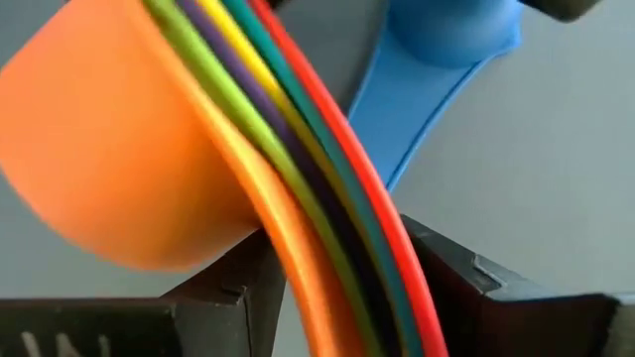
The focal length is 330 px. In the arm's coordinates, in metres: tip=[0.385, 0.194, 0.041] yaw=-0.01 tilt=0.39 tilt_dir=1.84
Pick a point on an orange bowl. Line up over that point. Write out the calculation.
Orange bowl: at (110, 139)
Where the gripper would land: (346, 234)
Error right in the picture ≈ -0.055 m
Error up in the picture ≈ 0.026 m
Picture right, in the arm's axes = (cos(yaw), sin(yaw)) = (cos(-0.01), sin(-0.01)) = (1.000, -0.010)
Picture up, in the arm's axes = (-sin(yaw), cos(yaw)) = (0.010, 1.000)
Move = error right × picture right + error up × picture up = -0.055 × (1.000, -0.010) + 0.026 × (0.010, 1.000) = (-0.055, 0.027) m
New position = tip + move = (0.385, 0.194) + (-0.055, 0.027) = (0.330, 0.221) m
Length of the move = √((-0.055)² + 0.027²) = 0.061 m
Lined up before the move (within 0.02 m)? 0.061 ≥ 0.02, so no
